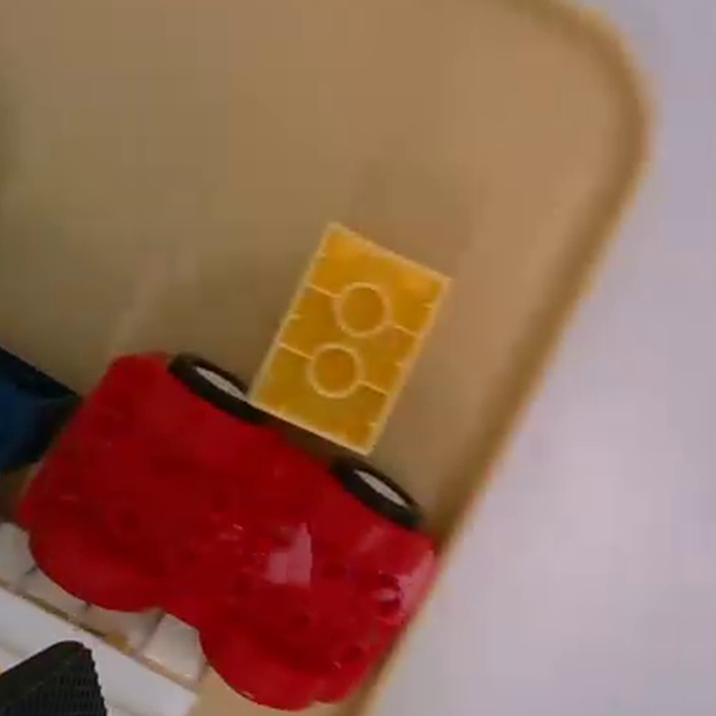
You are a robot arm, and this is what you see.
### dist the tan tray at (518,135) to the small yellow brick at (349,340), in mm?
The distance is about 74 millimeters.

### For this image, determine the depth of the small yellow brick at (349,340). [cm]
Approximately 18.1 centimeters.

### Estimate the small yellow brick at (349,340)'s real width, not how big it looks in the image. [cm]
The small yellow brick at (349,340): about 3.2 centimeters.

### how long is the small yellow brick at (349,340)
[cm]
It comes to about 4.7 centimeters.

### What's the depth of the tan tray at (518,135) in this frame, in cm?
It's roughly 19.9 centimeters from the lens.

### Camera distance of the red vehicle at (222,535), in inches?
Close to 7.0 inches.

